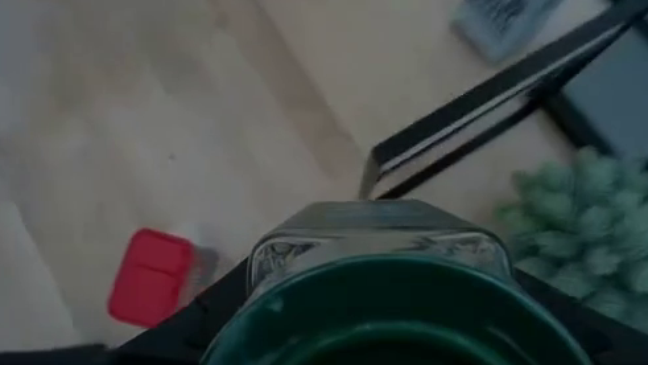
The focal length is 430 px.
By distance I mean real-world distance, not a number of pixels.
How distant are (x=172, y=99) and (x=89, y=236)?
0.485 ft

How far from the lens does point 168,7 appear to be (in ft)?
1.457

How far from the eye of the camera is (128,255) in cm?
30.3

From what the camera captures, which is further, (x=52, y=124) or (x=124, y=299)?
(x=52, y=124)

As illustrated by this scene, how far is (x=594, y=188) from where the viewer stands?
0.876ft

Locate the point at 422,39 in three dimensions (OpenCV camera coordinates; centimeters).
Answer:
(6.2, -9.0, 27.0)

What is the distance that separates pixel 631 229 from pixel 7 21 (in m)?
0.575

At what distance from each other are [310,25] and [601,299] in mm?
252

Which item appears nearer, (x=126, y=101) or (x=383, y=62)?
(x=383, y=62)

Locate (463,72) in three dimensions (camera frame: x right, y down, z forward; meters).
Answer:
(0.086, -0.068, 0.264)

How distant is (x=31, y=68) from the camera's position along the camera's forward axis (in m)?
0.427

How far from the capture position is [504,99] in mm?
240

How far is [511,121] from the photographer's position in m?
0.415

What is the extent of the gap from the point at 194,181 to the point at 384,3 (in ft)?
0.762

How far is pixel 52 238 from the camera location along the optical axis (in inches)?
15.24

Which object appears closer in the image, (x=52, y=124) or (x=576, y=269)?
(x=576, y=269)

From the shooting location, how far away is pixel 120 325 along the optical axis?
0.369 meters

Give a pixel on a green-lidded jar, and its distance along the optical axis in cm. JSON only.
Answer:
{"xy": [392, 332], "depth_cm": 5.1}
